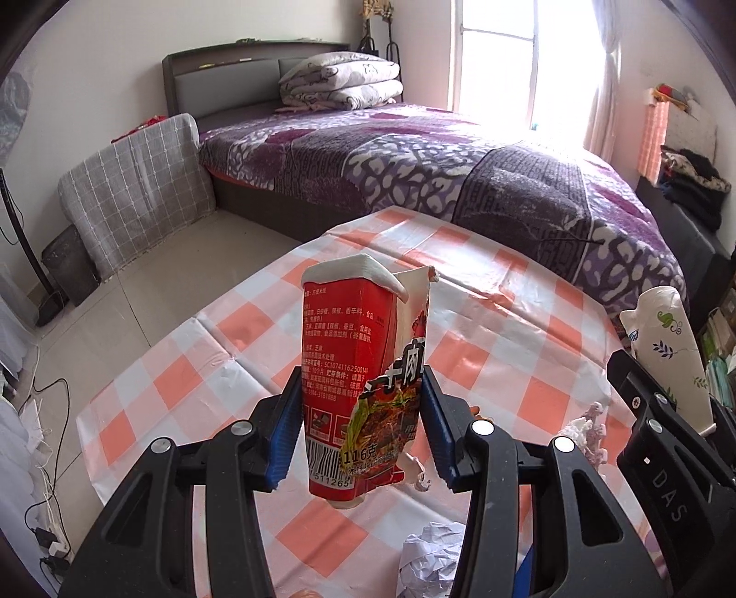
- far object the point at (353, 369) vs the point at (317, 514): The point at (317, 514)
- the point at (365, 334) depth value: 9 cm
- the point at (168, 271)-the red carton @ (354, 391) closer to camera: The red carton @ (354, 391)
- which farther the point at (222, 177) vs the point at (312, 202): The point at (222, 177)
